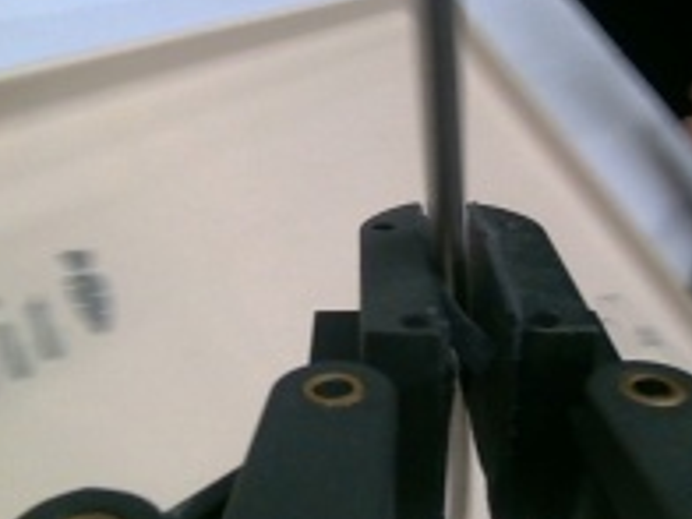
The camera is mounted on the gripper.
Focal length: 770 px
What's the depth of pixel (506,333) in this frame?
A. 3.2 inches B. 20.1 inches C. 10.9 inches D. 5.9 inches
A

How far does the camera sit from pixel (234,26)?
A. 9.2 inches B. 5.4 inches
A

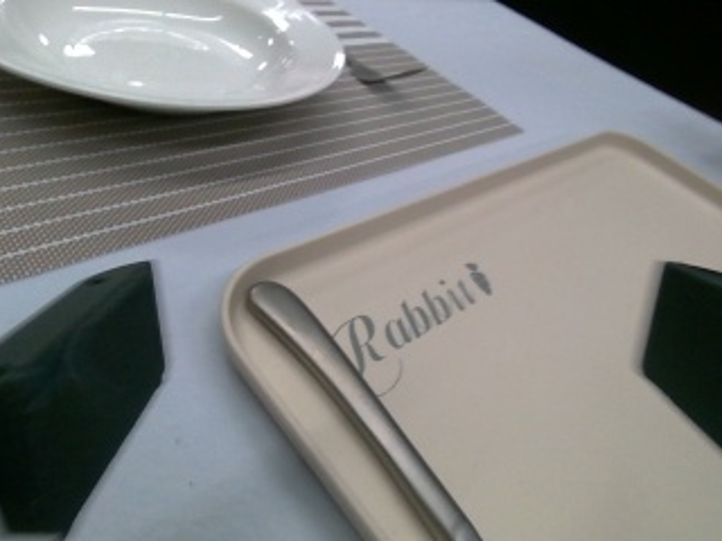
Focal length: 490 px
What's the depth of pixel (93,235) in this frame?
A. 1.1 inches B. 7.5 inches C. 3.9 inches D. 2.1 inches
B

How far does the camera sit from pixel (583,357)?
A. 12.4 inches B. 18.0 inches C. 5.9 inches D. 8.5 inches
D

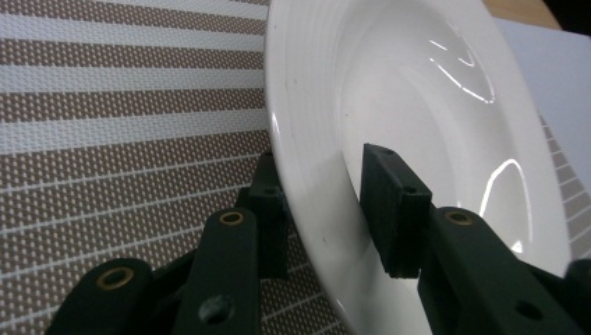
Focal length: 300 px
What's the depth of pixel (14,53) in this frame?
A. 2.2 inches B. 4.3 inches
B

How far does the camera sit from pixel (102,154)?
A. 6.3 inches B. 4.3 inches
B

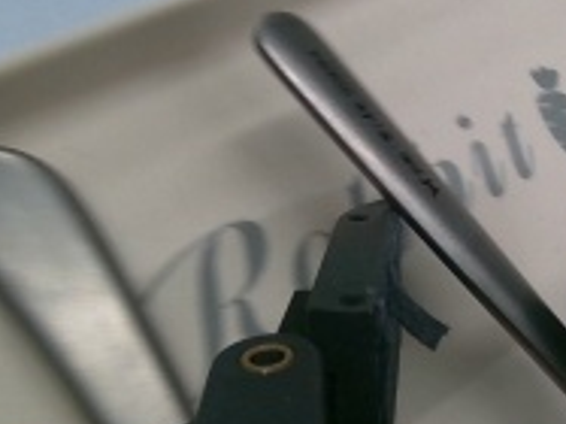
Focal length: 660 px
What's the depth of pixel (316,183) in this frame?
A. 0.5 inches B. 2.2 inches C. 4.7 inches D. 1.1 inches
C

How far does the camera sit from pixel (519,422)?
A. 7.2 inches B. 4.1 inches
B

